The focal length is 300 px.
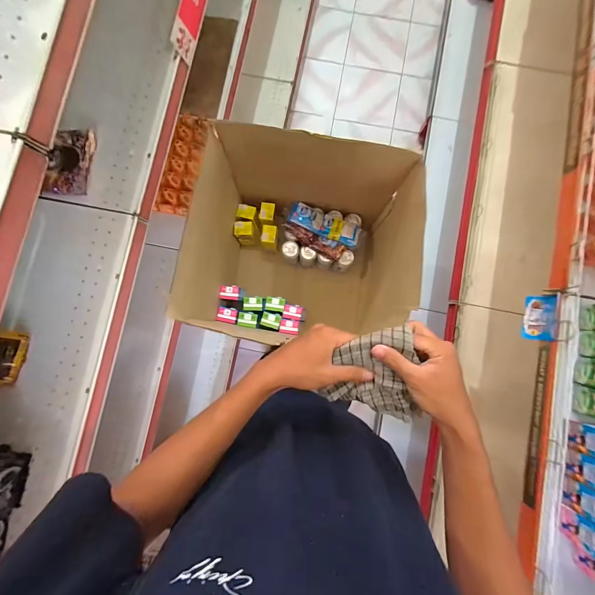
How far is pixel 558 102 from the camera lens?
989 mm

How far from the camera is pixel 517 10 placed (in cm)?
102.0

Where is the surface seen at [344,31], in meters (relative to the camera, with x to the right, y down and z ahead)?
(0.231, -1.318, 1.497)

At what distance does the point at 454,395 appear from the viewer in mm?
340

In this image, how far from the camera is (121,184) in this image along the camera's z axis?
0.577 metres

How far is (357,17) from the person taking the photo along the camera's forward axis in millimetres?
1480

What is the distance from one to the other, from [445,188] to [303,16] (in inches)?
39.60

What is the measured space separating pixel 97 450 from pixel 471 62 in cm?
197.7

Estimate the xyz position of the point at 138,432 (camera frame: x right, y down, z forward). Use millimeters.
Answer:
(-412, 350, 784)

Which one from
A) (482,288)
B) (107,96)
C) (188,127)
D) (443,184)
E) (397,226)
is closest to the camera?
(107,96)

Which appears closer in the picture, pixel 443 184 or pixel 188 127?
pixel 188 127

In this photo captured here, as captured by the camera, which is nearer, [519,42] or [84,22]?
[84,22]

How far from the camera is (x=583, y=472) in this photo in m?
0.557

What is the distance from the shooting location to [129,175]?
58.1cm

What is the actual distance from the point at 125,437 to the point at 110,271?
0.453 metres

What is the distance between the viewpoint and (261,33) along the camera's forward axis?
51.64 inches

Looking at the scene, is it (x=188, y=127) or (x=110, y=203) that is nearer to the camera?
(x=110, y=203)

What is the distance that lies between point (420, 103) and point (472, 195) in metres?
0.746

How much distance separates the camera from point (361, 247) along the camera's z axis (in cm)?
96.6

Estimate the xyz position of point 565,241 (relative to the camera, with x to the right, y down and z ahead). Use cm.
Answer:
(56.9, -12.0, 64.1)

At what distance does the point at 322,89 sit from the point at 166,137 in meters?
1.236

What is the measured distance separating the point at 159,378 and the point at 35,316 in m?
0.342

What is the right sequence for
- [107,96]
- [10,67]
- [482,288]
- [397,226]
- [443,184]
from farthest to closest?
[443,184] → [482,288] → [397,226] → [107,96] → [10,67]
